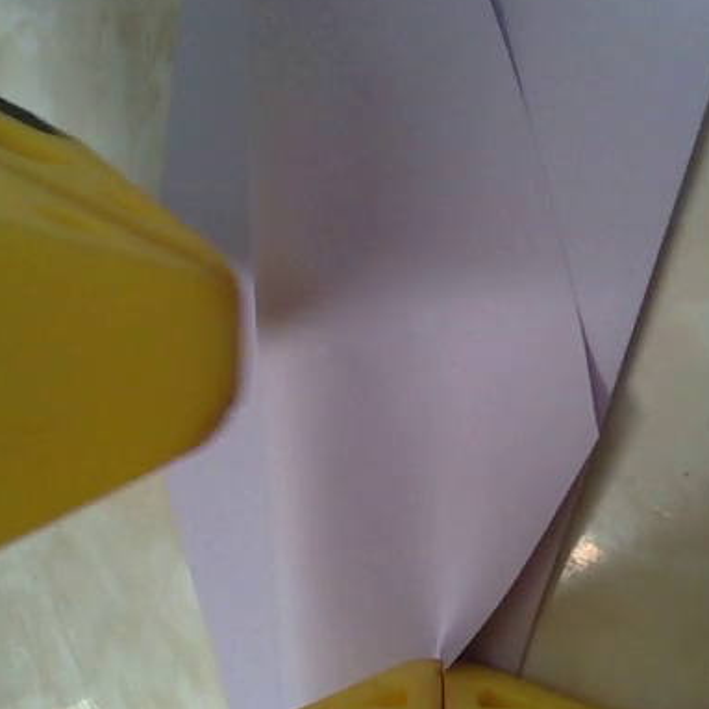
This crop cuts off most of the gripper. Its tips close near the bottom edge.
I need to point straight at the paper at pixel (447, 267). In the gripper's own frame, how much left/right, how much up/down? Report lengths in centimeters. It's 0.1 centimeters right and 5.2 centimeters up in the gripper's frame.
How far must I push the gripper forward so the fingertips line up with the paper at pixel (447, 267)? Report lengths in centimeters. 1.7 centimeters in the pointing direction.
